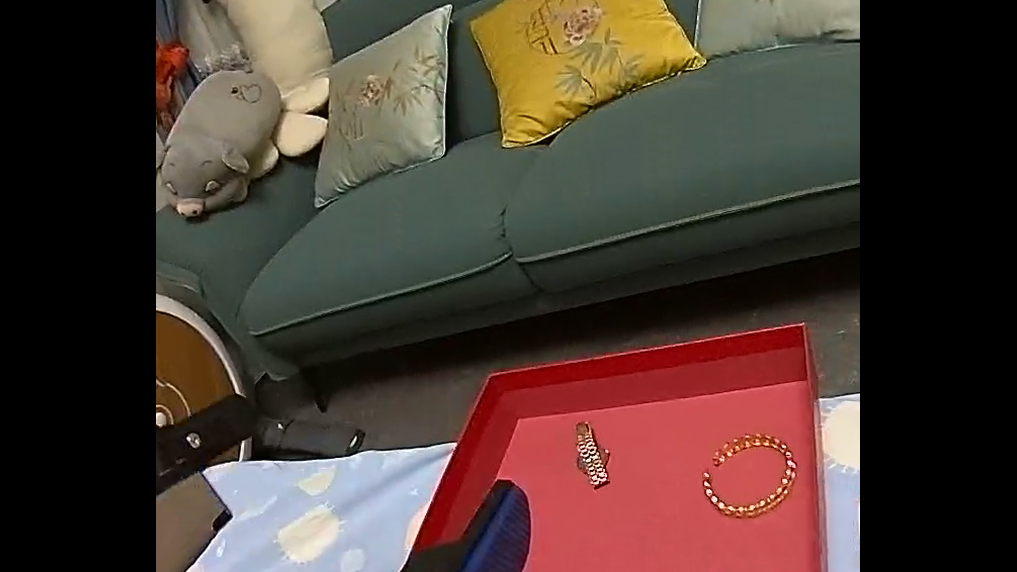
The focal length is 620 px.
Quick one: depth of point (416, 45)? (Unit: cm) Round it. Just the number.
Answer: 141
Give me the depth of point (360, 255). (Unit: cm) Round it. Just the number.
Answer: 116
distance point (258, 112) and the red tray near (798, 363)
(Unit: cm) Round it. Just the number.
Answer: 144
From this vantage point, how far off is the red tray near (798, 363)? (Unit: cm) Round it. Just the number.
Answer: 38
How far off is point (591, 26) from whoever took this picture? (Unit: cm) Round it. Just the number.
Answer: 118
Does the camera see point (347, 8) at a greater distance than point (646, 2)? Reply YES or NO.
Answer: YES
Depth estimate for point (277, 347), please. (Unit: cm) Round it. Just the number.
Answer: 134
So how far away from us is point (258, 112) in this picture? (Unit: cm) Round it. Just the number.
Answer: 144
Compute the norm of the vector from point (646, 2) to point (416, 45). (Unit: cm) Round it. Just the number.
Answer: 55
